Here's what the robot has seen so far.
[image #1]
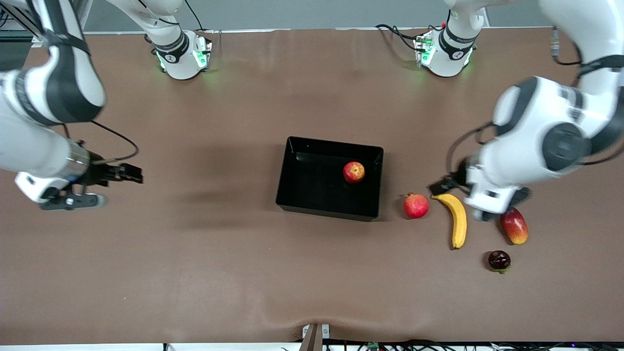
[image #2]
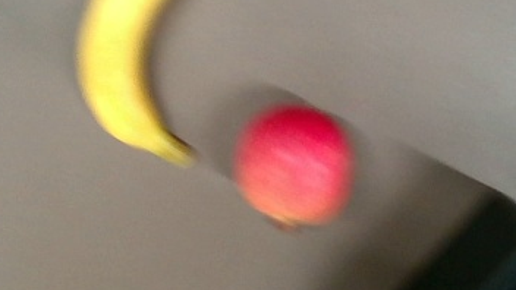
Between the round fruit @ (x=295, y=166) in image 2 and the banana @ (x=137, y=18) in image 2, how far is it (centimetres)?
13.8
